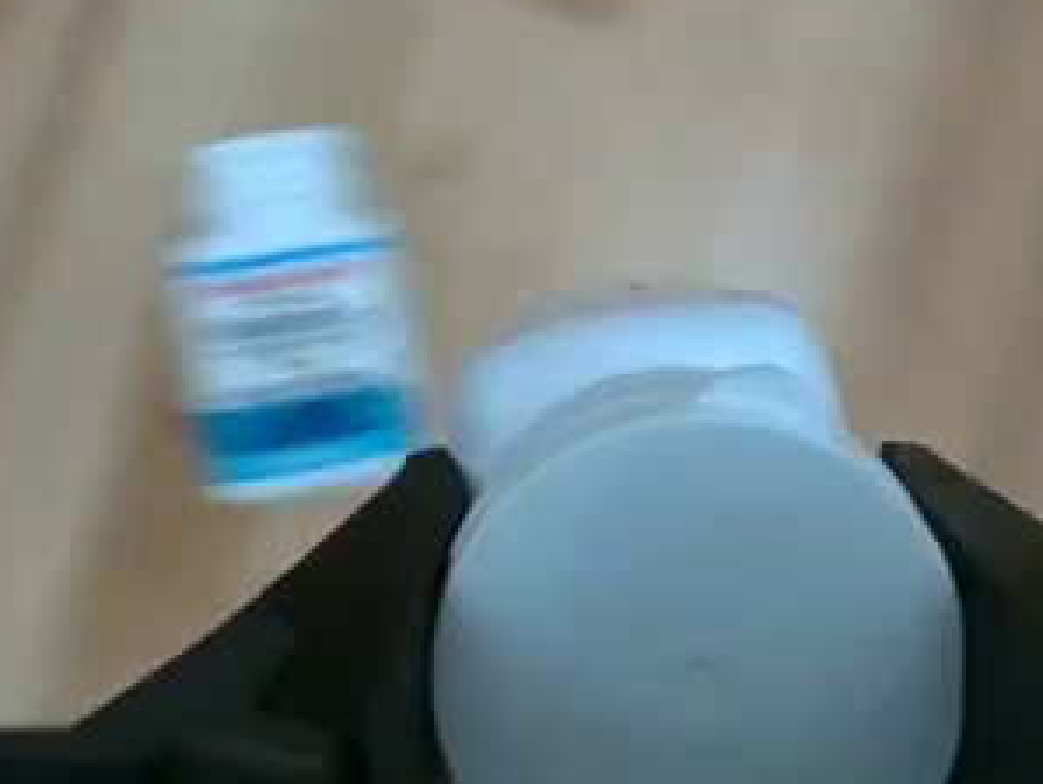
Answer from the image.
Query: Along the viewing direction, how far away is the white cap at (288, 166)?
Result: 25.8 cm.
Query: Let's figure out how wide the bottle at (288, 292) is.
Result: 5.1 cm.
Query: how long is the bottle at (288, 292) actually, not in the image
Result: 8.1 cm.
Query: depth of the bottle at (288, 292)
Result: 25.7 cm.
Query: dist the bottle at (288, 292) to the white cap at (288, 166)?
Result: 2.9 cm.
